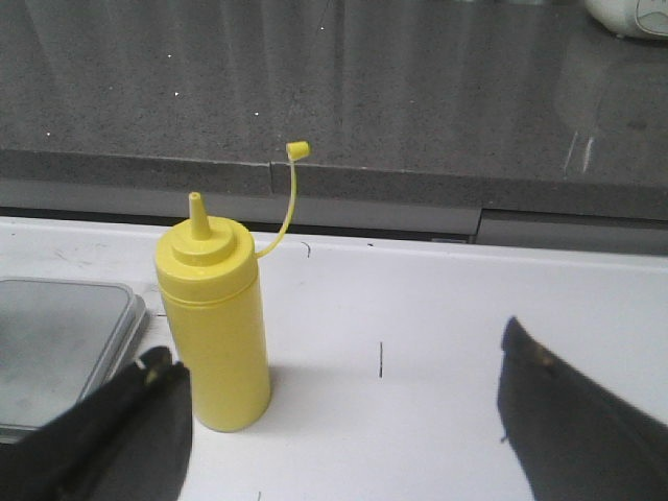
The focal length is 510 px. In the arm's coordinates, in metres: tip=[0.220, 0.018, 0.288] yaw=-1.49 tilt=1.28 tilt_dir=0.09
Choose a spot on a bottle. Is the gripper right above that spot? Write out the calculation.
Bottle: pixel (207, 270)
Where the gripper would land: below the picture
Error right in the picture ~ -0.079 m
Error up in the picture ~ 0.152 m
Picture right, in the arm's axes = (cos(yaw), sin(yaw)) = (cos(-1.49), sin(-1.49)) = (0.081, -0.997)
Picture up, in the arm's axes = (-sin(yaw), cos(yaw)) = (0.997, 0.081)
Move = error right * picture right + error up * picture up = -0.079 * (0.081, -0.997) + 0.152 * (0.997, 0.081) = (0.145, 0.091) m
Goal = tip + move = (0.220, 0.018) + (0.145, 0.091) = (0.365, 0.109) m
Length of the move = sqrt(0.145**2 + 0.091**2) = 0.171 m
Lined up (within 0.02 m)? 0.171 >= 0.02, so no
